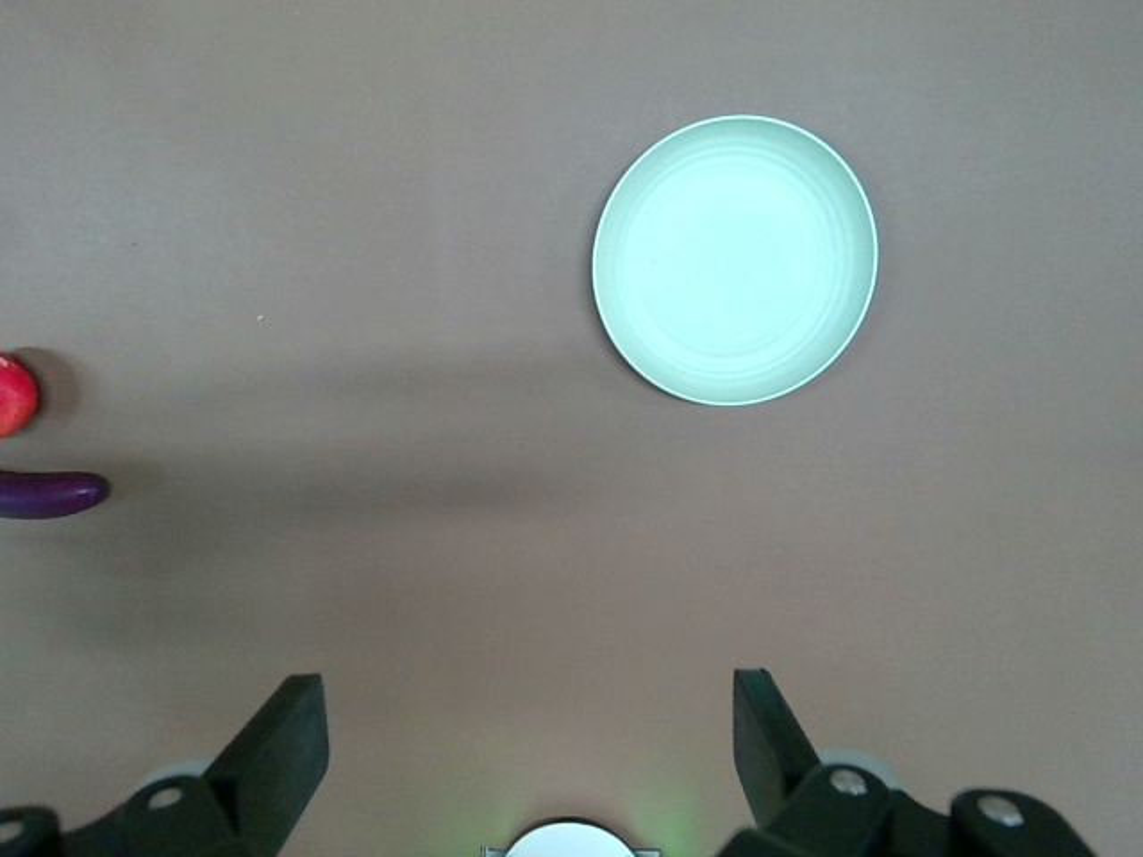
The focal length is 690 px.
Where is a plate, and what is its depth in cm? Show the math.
Location: (736, 254)
Opposite edges: (734, 116), (734, 404)
Apparent span = 404 − 116 = 288 px
Actual span ≈ 22.5 cm
Distance = focal length × actual span ÷ apparent span = 690 × 22.5 ÷ 288 = 53.9 cm
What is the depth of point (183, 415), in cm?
61.5
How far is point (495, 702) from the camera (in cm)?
66.9
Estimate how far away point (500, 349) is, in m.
0.591
